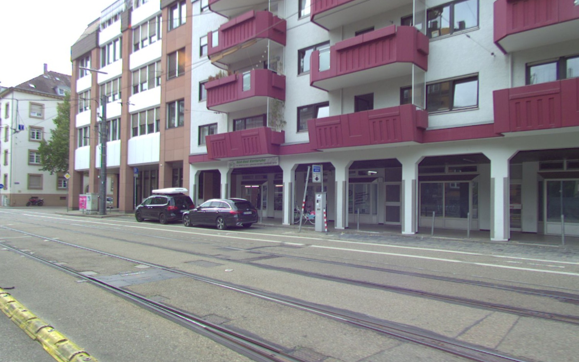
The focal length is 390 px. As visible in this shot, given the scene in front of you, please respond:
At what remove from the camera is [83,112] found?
123 ft

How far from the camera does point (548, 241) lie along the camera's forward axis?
1225 cm

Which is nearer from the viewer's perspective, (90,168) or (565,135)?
(565,135)

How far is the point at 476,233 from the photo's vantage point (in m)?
15.0

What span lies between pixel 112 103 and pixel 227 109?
16678 millimetres

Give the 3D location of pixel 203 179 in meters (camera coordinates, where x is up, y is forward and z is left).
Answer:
(0.13, 30.41, 6.75)

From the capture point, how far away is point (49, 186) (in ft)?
176

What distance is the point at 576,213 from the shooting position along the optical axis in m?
14.7

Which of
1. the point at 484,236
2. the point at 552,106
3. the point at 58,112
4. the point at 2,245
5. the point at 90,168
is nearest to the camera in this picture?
the point at 552,106

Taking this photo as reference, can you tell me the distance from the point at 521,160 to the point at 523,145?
14.8ft

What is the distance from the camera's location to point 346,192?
1718 centimetres

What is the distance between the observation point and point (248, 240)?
44.8 feet

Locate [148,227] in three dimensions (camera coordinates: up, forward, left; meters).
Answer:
(-2.40, 20.43, 7.49)

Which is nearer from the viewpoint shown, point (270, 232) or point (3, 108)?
point (270, 232)

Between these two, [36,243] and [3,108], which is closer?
[36,243]

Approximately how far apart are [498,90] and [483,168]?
19.9 ft

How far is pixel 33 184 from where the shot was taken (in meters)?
52.3

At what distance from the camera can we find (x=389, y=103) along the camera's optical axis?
15803 mm

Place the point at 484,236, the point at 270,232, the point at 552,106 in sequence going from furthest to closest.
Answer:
the point at 270,232, the point at 484,236, the point at 552,106

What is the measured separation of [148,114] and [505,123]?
24546mm

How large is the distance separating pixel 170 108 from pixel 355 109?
52.1ft

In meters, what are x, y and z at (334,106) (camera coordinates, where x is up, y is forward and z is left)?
(3.28, 17.62, -2.02)

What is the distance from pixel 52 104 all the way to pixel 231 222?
4916 cm
